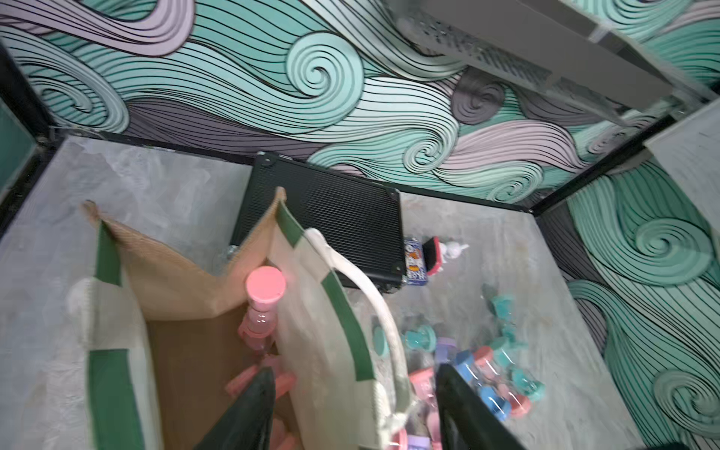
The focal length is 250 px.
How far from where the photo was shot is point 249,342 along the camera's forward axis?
0.35 m

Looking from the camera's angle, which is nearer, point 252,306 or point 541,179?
point 252,306

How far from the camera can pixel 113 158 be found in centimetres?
42.9

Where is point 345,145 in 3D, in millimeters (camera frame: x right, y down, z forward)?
(-21, -175, 558)

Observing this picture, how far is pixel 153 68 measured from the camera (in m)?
0.39

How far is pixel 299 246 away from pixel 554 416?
60.1 centimetres

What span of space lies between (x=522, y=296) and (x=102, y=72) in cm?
90.6

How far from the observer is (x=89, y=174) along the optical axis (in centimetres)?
40.4

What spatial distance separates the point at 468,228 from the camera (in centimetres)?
65.6

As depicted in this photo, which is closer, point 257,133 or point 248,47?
point 248,47

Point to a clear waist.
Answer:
[262, 321]

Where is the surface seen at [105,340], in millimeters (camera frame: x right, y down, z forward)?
(-151, 62, 151)

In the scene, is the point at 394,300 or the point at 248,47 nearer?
the point at 248,47

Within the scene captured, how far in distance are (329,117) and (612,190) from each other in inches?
29.51

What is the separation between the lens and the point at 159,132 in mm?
479

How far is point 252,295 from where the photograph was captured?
0.28 meters

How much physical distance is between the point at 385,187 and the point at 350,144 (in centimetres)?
12.2

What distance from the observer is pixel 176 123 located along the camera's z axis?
1.539 ft
